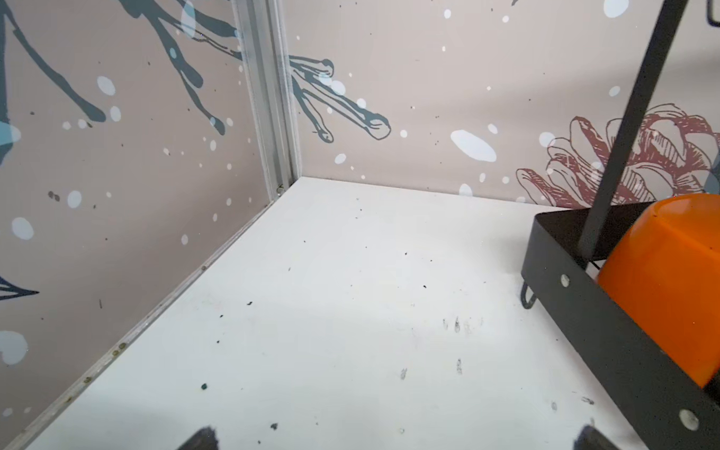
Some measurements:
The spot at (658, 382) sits 156 millimetres from the camera.
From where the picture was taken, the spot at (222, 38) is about 430 millimetres away.
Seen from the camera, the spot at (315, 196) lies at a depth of 465 millimetres.
